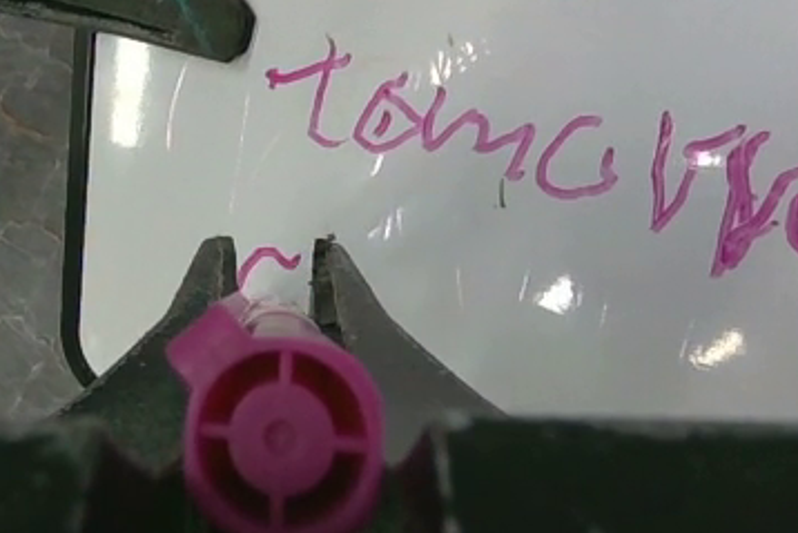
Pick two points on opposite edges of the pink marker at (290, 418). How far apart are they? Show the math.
Actual size ~ 1.4 cm
Edge pixels: (183, 433), (379, 406)
Size in pixels = sqrt((379 - 183)**2 + (433 - 406)**2) = 198 px
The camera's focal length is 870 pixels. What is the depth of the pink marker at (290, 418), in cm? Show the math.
Distance from the camera = focal length * actual size / size in pixels = 870 * 1.4 / 198 = 6.2 cm
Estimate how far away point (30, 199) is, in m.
0.324
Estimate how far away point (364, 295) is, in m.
0.119
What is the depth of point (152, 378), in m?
0.091
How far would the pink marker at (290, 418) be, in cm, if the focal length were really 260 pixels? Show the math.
Distance from the camera = focal length * actual size / size in pixels = 260 * 1.4 / 198 = 1.8 cm
